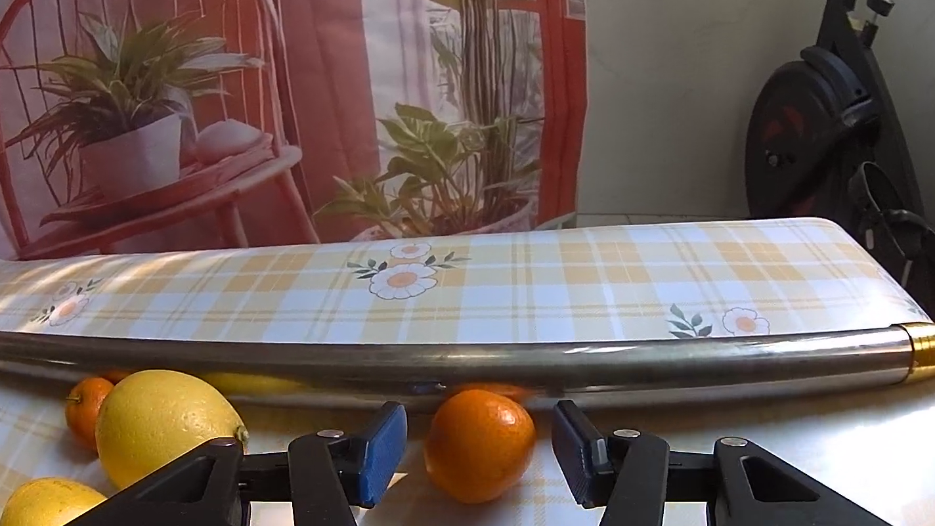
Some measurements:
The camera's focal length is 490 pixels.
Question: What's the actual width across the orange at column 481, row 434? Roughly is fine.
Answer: 34 mm.

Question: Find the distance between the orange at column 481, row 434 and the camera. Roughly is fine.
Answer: 148 mm.

